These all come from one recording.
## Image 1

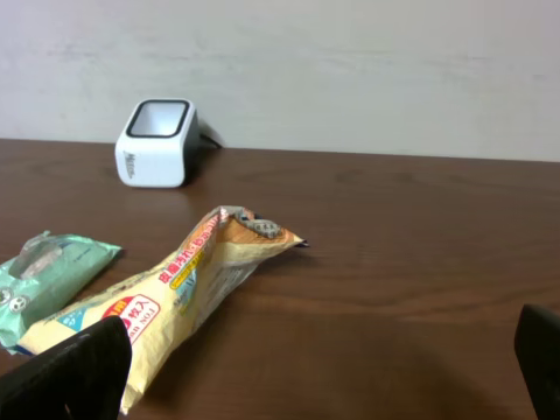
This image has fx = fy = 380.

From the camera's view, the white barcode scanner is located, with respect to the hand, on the left.
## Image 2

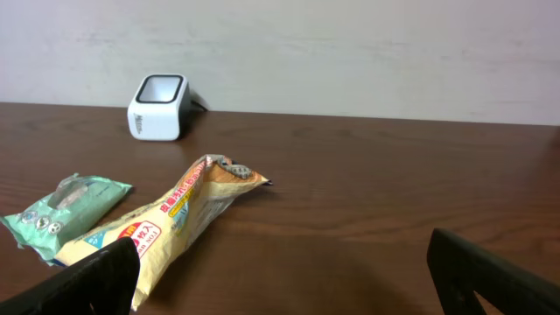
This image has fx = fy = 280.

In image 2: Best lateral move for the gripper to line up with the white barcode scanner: left.
